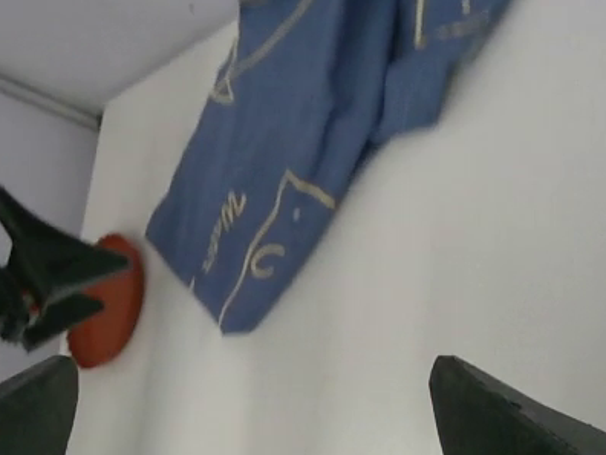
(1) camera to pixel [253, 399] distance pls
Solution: I'd say 49.4 centimeters.
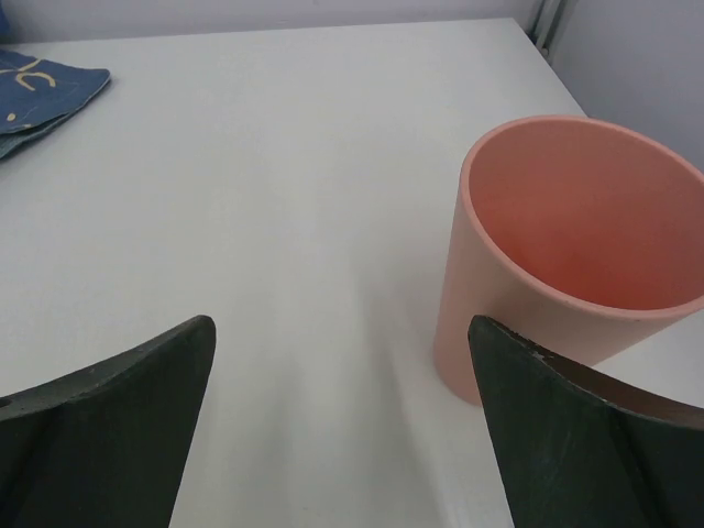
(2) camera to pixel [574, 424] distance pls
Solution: I'd say 8.3 centimeters.
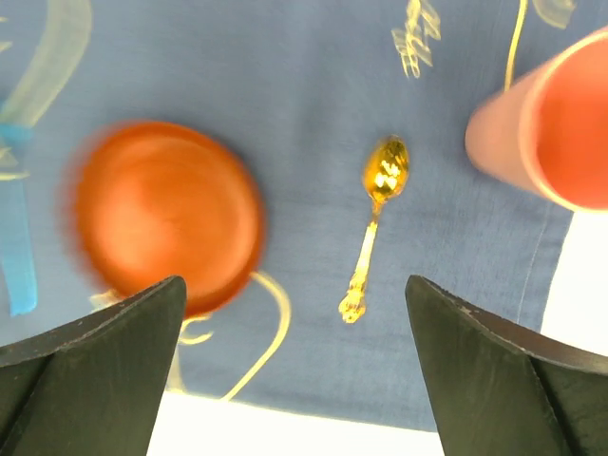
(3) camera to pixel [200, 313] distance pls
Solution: I'd say 34.4 centimeters.
